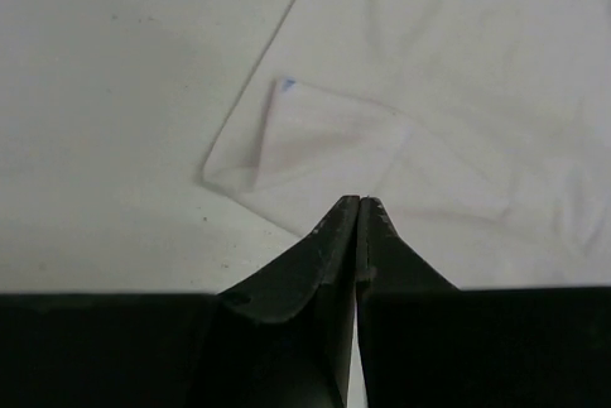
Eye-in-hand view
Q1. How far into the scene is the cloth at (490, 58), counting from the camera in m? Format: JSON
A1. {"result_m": 0.312}

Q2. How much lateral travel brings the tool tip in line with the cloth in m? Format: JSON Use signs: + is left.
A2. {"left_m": -0.079}

